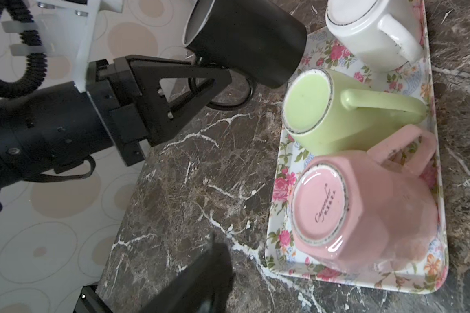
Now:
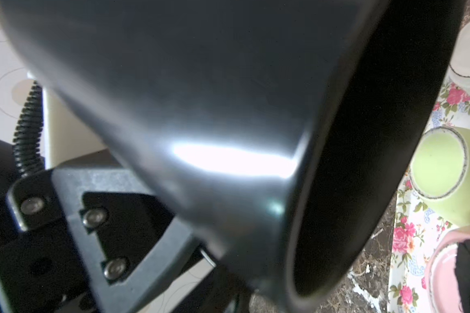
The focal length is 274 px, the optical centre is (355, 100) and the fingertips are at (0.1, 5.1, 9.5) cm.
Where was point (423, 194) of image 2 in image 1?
[293, 131]
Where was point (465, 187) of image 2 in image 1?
[330, 119]
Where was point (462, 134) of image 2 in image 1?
[330, 73]
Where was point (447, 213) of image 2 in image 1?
[315, 146]
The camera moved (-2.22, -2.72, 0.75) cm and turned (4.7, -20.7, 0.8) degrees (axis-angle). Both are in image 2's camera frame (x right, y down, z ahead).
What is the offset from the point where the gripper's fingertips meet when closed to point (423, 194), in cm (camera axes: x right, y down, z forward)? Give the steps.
Same point in image 1: (293, 131)
Lens distortion: small, but non-square pixels can throw off triangulation
Estimated depth ≈ 21.7 cm
Right of the camera ≈ 5.4 cm
Down from the camera ≈ 7.0 cm
From the fingertips = (right, down, depth) − fingertips = (5.4, 7.0, 21.7) − (0.1, 5.1, 9.5) = (5.3, 1.9, 12.2) cm
Is that point where the fingertips would close? no
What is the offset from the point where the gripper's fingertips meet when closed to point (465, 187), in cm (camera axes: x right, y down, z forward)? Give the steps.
Same point in image 1: (330, 119)
Lens distortion: small, but non-square pixels can throw off triangulation
Estimated depth ≈ 19.6 cm
Right of the camera ≈ 7.9 cm
Down from the camera ≈ 5.8 cm
From the fingertips = (right, down, depth) − fingertips = (7.9, 5.8, 19.6) − (0.1, 5.1, 9.5) = (7.8, 0.7, 10.1) cm
Is that point where the fingertips would close? no
